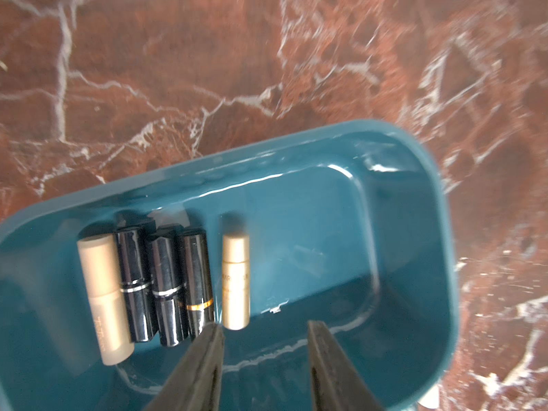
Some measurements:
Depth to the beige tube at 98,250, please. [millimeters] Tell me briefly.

Along the camera's viewing axis, the beige tube at 98,250 is 151 millimeters out.

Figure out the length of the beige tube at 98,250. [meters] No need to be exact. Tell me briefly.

At full length, the beige tube at 98,250 measures close to 0.09 meters.

